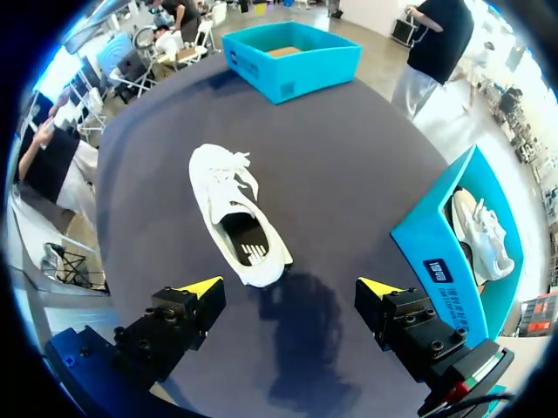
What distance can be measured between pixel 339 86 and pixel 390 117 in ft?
0.590

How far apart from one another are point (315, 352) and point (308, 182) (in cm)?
32.1

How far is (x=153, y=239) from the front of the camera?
31.1 cm

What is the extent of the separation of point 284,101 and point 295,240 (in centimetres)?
36.2

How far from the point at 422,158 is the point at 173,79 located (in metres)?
0.956

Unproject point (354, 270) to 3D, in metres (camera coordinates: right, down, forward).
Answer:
(0.112, 0.100, 0.302)

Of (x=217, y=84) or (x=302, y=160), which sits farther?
(x=217, y=84)

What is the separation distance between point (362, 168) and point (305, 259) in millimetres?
222

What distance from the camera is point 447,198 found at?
7.64 inches

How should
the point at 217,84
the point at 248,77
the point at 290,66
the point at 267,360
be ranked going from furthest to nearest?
the point at 217,84 > the point at 248,77 > the point at 290,66 > the point at 267,360

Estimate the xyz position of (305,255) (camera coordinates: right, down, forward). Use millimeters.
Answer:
(24, 71, 310)

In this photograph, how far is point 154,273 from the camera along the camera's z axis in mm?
289

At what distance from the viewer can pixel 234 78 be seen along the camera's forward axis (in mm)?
466

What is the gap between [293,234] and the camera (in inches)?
12.61

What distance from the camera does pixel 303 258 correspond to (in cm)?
30.8

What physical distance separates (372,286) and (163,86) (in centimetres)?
91.7

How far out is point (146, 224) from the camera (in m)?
0.320

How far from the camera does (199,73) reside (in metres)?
0.496

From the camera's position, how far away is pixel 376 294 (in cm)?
8.7

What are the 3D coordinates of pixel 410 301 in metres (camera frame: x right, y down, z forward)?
(0.056, 0.041, 0.065)

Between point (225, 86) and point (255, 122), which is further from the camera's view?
point (225, 86)

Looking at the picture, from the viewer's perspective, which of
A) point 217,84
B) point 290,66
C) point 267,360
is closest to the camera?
point 267,360

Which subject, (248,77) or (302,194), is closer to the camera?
(302,194)
